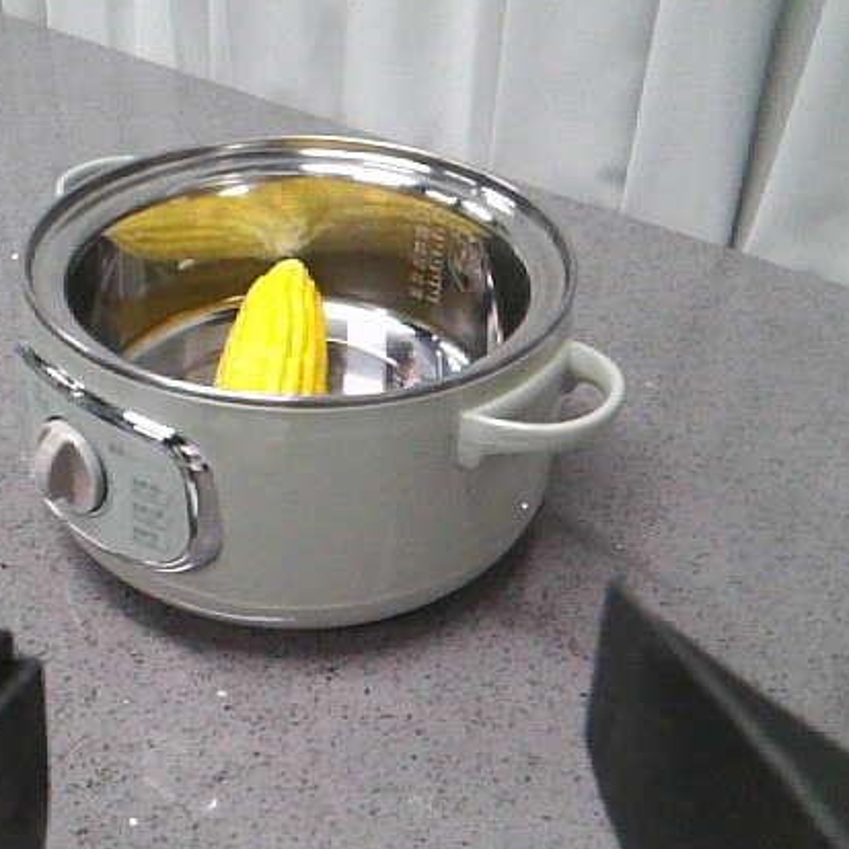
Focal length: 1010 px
Q1. Starting from the middle of the photo, should the arm slide left or right to avoid the round knob?
A1. Right.

Q2. Which arrow key, right or left, moves a cursor on this image from the round knob toward the corn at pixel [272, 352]?
A2. Right.

Q3. Does dragging the corn rightward take it away from the middle of the image?
A3. No.

